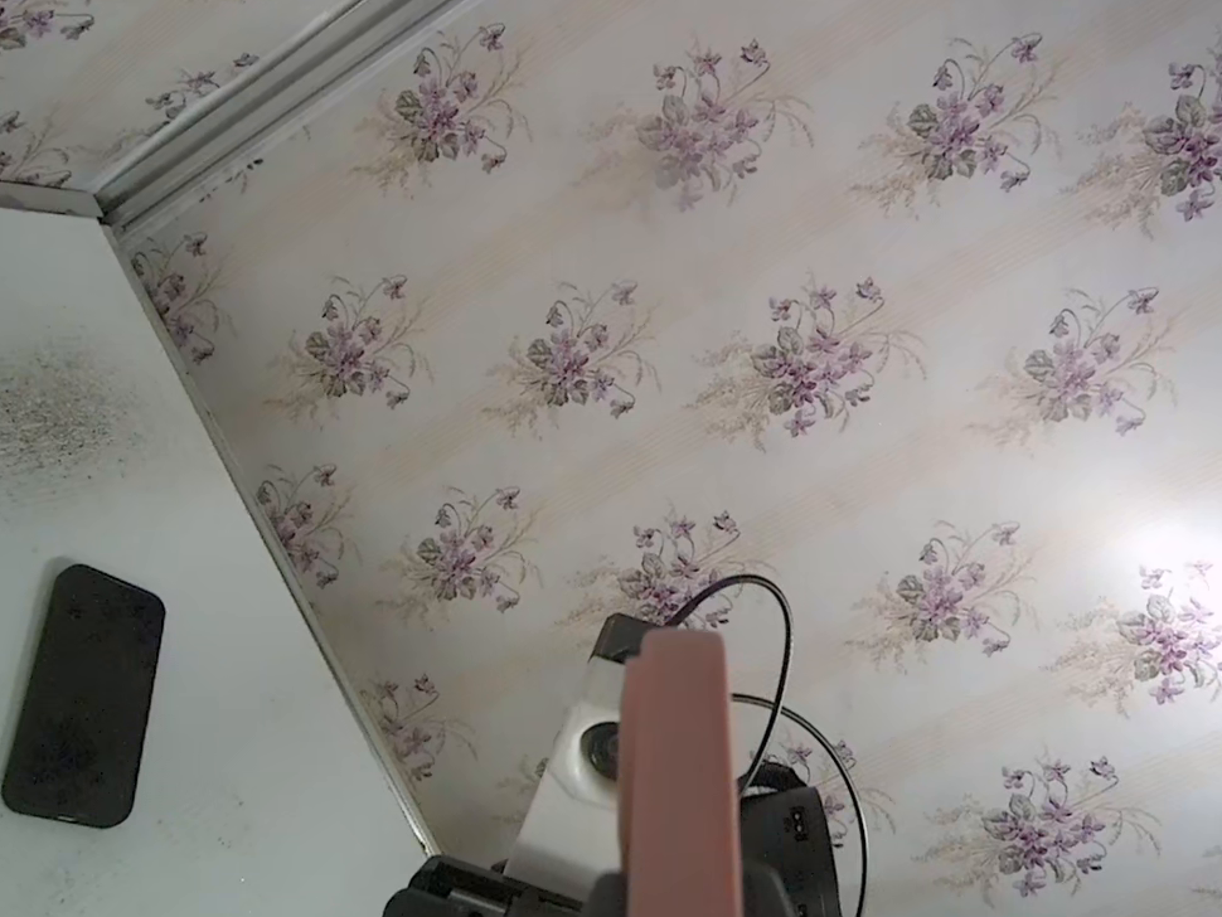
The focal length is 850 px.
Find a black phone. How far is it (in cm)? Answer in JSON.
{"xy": [77, 731], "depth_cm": 51.9}
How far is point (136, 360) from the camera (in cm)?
70.5
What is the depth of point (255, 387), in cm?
82.7
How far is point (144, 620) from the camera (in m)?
0.592
